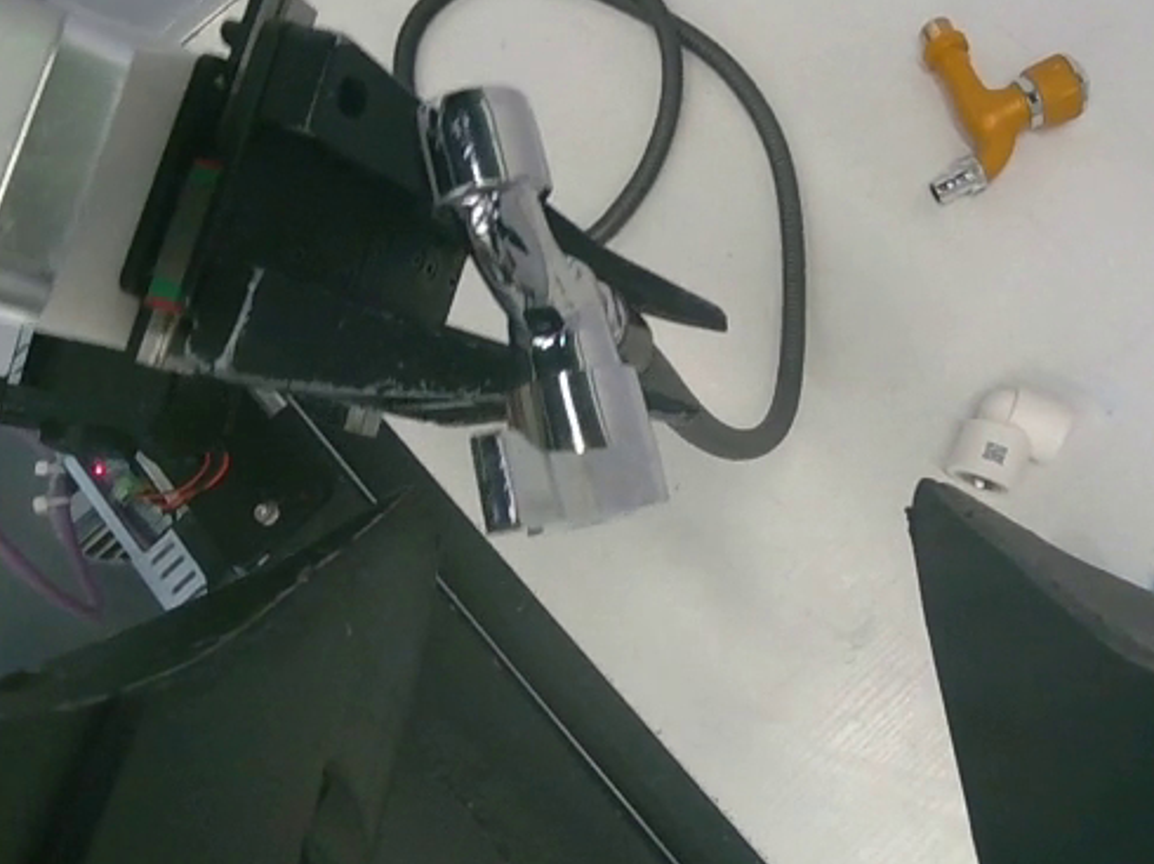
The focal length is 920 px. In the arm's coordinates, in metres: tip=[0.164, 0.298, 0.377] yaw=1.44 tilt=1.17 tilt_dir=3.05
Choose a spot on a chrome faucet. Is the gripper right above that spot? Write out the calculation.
Chrome faucet: at (573, 462)
Spot straight below the gripper: (752, 616)
Offset right in the image ≈ -0.022 m
Offset up in the image ≈ 0.011 m
Image right, in the arm's axes = (cos(yaw), sin(yaw)) = (cos(1.44), sin(1.44)) = (0.130, 0.991)
Image up, in the arm's axes = (-sin(yaw), cos(yaw)) = (-0.991, 0.130)
Move = offset right × image right + offset up × image up = -0.022 × (0.130, 0.991) + 0.011 × (-0.991, 0.130) = (-0.014, -0.020) m
New position = tip + move = (0.164, 0.298) + (-0.014, -0.020) = (0.150, 0.278) m
Length of the move = √((-0.014)² + (-0.020)²) = 0.024 m
Lined up (within 0.02 m)? 0.024 ≥ 0.02, so no
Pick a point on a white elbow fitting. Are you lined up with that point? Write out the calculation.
White elbow fitting: at (1018, 427)
Spot straight below the gripper: (752, 616)
Offset right in the image ≈ 0.141 m
Offset up in the image ≈ 0.093 m
Image right, in the arm's axes = (cos(yaw), sin(yaw)) = (cos(1.44), sin(1.44)) = (0.130, 0.991)
Image up, in the arm's axes = (-sin(yaw), cos(yaw)) = (-0.991, 0.130)
Move = offset right × image right + offset up × image up = 0.141 × (0.130, 0.991) + 0.093 × (-0.991, 0.130) = (-0.074, 0.152) m
New position = tip + move = (0.164, 0.298) + (-0.074, 0.152) = (0.090, 0.450) m
Length of the move = √((-0.074)² + 0.152²) = 0.169 m
Lined up (within 0.02 m)? 0.169 ≥ 0.02, so no
